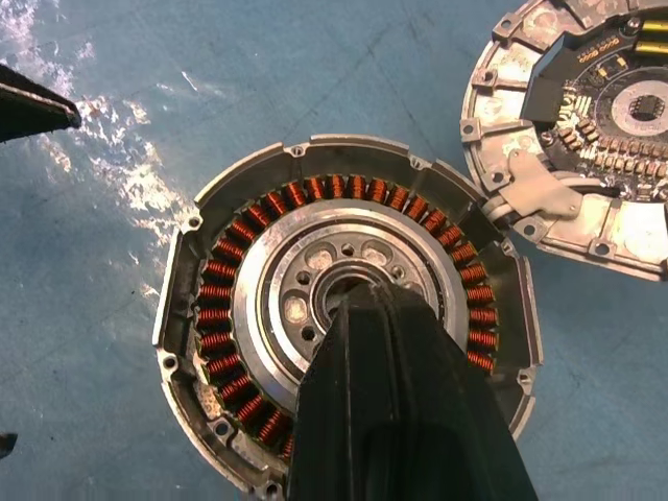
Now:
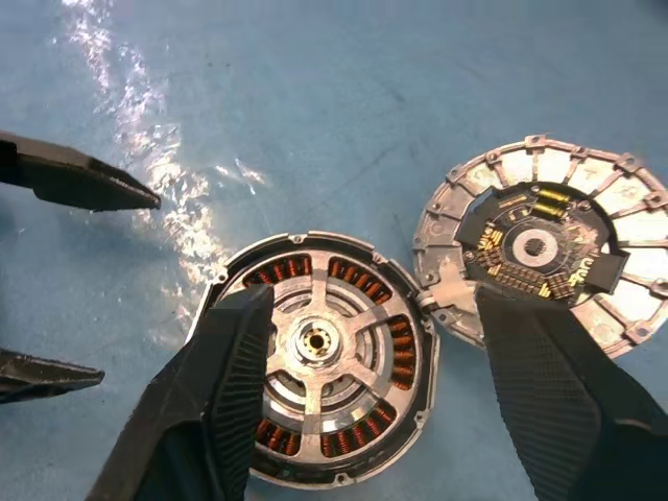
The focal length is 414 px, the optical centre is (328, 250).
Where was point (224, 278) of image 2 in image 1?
[198, 222]
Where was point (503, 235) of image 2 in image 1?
[593, 100]
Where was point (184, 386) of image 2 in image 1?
on the gripper
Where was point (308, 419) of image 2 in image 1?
hidden
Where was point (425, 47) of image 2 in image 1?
out of view
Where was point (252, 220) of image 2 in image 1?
[219, 149]
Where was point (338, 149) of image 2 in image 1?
[317, 41]
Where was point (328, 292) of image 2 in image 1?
[356, 221]
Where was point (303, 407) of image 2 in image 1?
hidden
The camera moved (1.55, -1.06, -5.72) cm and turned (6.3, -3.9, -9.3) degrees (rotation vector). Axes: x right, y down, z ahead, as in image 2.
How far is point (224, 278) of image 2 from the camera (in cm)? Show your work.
Same point in image 1: (198, 222)
Lens distortion: small
With the camera's turn undone = (198, 222) rotated by (-6.3, 3.9, 9.3) degrees = (231, 250)
Shift in y = 250 − 278 = -28 px
Pixels from centre = 250 − 250 = 0 px
Depth = (focal length × move down − pixels from centre × move ahead) ÷ shift = (414 × (-1.06) − 0 × (-5.72)) ÷ (-28) = (-438.84 − 0) ÷ (-28) = -438.84 ÷ (-28) = 15.7 cm
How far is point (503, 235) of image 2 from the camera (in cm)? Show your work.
Same point in image 1: (593, 100)
Lens distortion: small
With the camera's turn undone = (593, 100) rotated by (-6.3, 3.9, 9.3) degrees = (644, 191)
Shift in x = 644 − 503 = 141 px
Pixels from centre = 644 − 328 = 316 px
Depth = (focal length × move right − pixels from centre × move ahead) ÷ shift = (414 × 1.55 − 316 × (-5.72)) ÷ 141 = (641.7 − (-1807.52)) ÷ 141 = 2449.22 ÷ 141 = 17.4 cm
